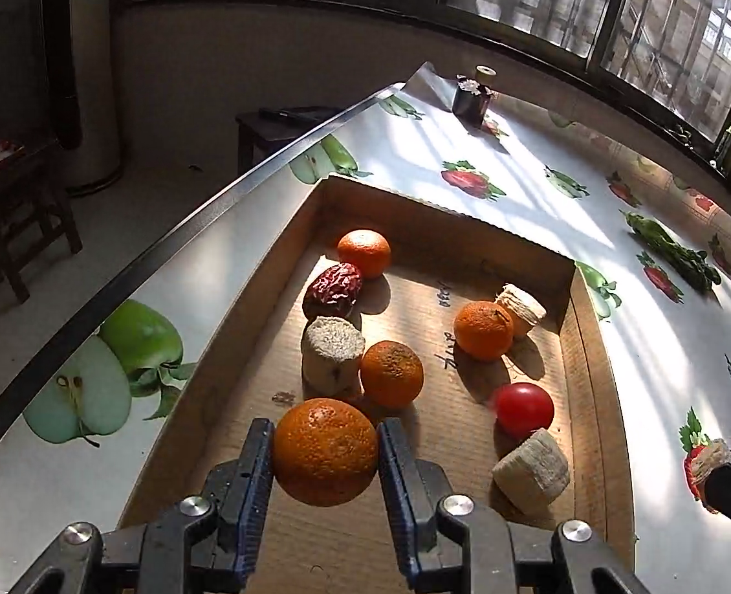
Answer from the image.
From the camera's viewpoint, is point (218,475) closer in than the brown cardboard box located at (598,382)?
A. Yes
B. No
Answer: A
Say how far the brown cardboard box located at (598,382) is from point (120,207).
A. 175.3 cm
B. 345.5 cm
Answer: A
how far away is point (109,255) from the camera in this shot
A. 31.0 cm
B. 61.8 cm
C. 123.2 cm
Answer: C
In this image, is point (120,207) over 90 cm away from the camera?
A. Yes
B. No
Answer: A
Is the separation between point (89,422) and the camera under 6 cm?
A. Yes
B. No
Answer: B
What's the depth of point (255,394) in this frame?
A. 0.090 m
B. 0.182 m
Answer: B
